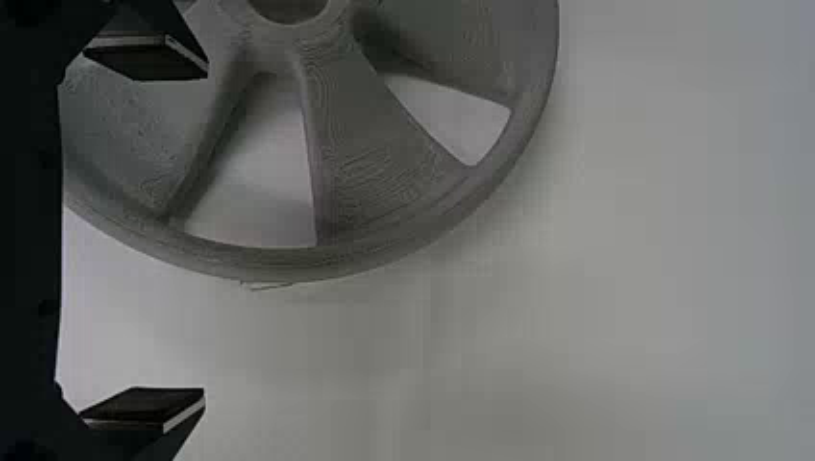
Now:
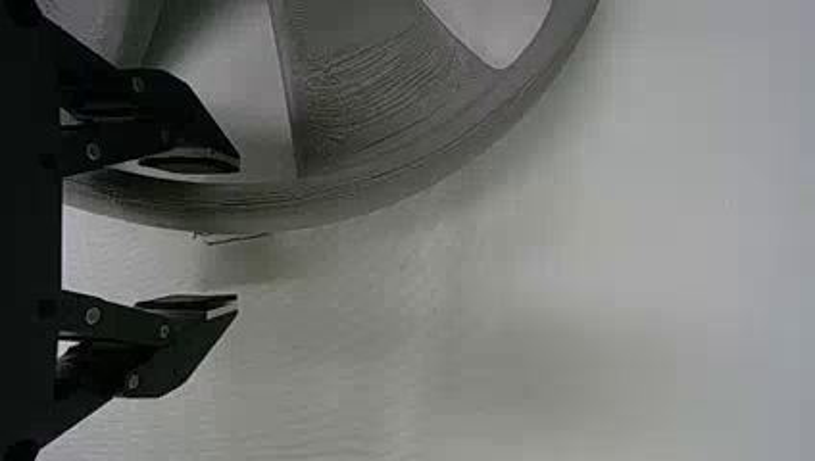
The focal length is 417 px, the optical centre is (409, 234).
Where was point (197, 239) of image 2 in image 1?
[242, 285]
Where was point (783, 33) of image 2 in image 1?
[693, 137]
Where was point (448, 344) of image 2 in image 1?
[426, 374]
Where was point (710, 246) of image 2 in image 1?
[639, 302]
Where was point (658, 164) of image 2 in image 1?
[596, 236]
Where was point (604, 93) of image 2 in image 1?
[553, 180]
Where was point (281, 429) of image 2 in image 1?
[292, 437]
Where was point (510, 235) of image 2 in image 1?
[477, 289]
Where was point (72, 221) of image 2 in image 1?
[147, 269]
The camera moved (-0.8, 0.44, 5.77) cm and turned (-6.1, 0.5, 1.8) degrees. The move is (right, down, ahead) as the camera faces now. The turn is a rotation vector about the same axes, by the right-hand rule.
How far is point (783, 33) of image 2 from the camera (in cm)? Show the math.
Same point in image 1: (693, 137)
Lens distortion: small
Corrected for the turn = (693, 137) rotated by (6.1, -0.5, -1.8) degrees = (693, 80)
Disparity in x = 693 − 783 = -90 px
Pixels from centre = 693 − 409 = 284 px
Depth = (focal length × move right − pixels from centre × move ahead) / disparity = (417 × (-0.8) − 284 × 5.77) / (-90) = (-333.6 − 1638.68) / (-90) = -1972.28 / (-90) = 21.9 cm
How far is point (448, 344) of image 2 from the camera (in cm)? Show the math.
Same point in image 1: (426, 374)
Lens distortion: small
Corrected for the turn = (426, 374) rotated by (6.1, -0.5, -1.8) degrees = (425, 326)
Disparity in x = 425 − 448 = -23 px
Pixels from centre = 425 − 409 = 16 px
Depth = (focal length × move right − pixels from centre × move ahead) / disparity = (417 × (-0.8) − 16 × 5.77) / (-23) = (-333.6 − 92.32) / (-23) = -425.92 / (-23) = 18.5 cm
